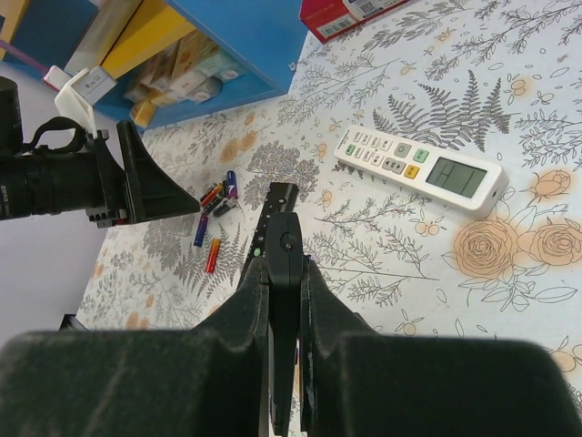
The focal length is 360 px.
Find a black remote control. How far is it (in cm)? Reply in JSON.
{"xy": [282, 195], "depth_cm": 37.9}
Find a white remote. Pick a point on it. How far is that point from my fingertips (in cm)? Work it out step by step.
Where the fingertips would meet: pixel (288, 268), depth ~ 14.9 cm
White remote: pixel (467, 182), depth ~ 24.3 cm
Ahead = object depth - fingertip depth = 24.3 - 14.9 = 9.4 cm
Right of the fingertips ~ 12.2 cm
Down from the fingertips ~ -4.6 cm
Total distance = sqrt(ahead**2 + right**2 + down**2) = sqrt(9.4**2 + 12.2**2 + (-4.6)**2) = 16.1 cm
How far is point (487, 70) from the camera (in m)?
0.278
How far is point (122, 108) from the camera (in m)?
0.781
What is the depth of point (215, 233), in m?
0.467
